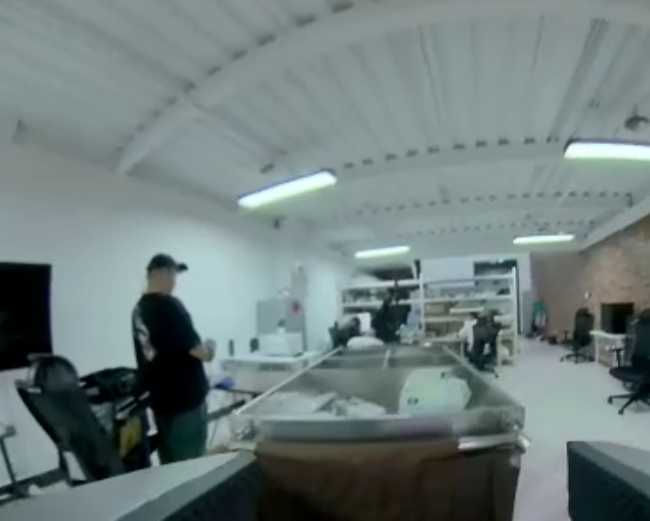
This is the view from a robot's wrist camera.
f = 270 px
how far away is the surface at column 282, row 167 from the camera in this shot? The camera sees the surface at column 282, row 167 at a depth of 3.30 m.
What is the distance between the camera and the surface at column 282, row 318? The depth at the surface at column 282, row 318 is 3.89 m.
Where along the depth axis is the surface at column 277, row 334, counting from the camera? Seen from the camera, the surface at column 277, row 334 lies at a depth of 3.71 m.
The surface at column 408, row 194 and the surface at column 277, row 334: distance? From the surface at column 408, row 194 to the surface at column 277, row 334 it is 2.74 m.
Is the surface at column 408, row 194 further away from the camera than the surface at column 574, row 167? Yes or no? yes
